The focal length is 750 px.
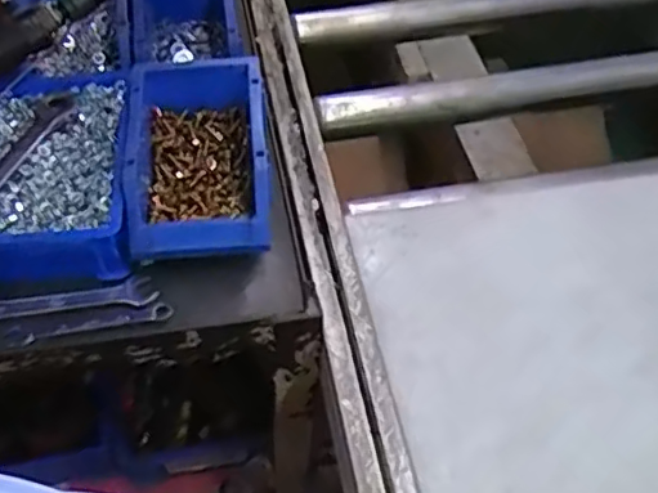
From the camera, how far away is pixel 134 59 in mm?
653

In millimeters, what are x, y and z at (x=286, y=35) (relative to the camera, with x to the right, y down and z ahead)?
(-46, -228, 809)

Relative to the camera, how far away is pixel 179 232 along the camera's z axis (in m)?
0.581

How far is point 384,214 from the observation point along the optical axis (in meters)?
0.670

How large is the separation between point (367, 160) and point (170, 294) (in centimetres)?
67.4

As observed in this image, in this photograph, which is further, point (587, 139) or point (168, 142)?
point (587, 139)

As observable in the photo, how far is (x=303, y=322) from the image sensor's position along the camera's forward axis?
1.902 ft

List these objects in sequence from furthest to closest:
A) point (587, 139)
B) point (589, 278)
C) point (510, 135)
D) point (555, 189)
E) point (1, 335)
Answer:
point (587, 139) → point (510, 135) → point (555, 189) → point (589, 278) → point (1, 335)

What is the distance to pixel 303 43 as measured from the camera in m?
0.839

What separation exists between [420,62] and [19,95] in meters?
0.667

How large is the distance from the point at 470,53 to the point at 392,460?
0.724 metres

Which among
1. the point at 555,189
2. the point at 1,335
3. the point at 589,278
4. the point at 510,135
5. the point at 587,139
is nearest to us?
the point at 1,335

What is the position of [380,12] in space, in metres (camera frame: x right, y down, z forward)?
(0.057, -0.266, 0.863)

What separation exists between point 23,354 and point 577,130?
96.7cm

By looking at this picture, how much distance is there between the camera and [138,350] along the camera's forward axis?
0.571m

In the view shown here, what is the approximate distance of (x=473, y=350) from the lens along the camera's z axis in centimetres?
58.1

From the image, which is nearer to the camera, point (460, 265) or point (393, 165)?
point (460, 265)

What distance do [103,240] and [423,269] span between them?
10.17 inches

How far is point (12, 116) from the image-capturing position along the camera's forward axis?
2.067 ft

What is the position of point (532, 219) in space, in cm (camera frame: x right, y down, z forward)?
(17.0, -2.3, 65.7)

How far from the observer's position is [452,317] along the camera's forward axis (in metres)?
0.598

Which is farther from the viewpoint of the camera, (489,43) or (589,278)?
(489,43)

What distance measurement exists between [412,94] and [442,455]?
39.0 cm
